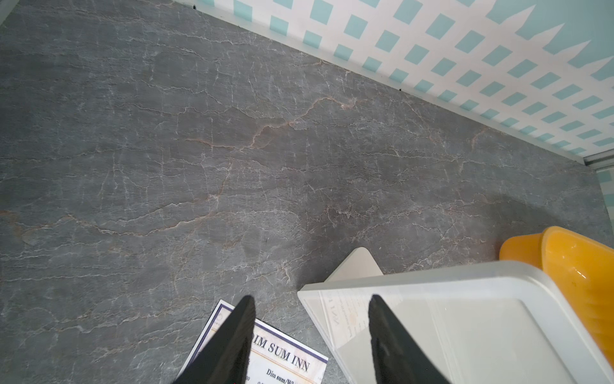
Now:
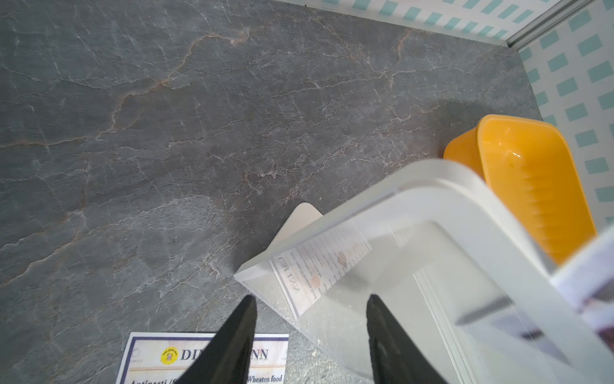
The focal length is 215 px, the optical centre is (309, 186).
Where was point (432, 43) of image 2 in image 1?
[505, 144]
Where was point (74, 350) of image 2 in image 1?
[184, 295]
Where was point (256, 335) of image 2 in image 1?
[303, 346]
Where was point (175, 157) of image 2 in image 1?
[283, 178]
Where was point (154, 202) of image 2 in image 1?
[262, 207]
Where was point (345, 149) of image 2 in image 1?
[410, 213]
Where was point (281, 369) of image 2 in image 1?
out of view
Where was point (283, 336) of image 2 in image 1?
[323, 357]
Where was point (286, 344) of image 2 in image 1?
[324, 366]
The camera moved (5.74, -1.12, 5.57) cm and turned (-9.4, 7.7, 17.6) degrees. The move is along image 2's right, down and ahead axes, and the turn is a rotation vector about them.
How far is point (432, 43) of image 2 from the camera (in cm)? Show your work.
Same point in image 1: (505, 144)
Lens distortion: small, but non-square pixels can throw off triangulation
Estimated depth ≈ 41.6 cm
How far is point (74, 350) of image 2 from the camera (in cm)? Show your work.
Same point in image 1: (184, 295)
Lens distortion: small, but non-square pixels can throw off triangulation
Estimated depth ≈ 16.9 cm
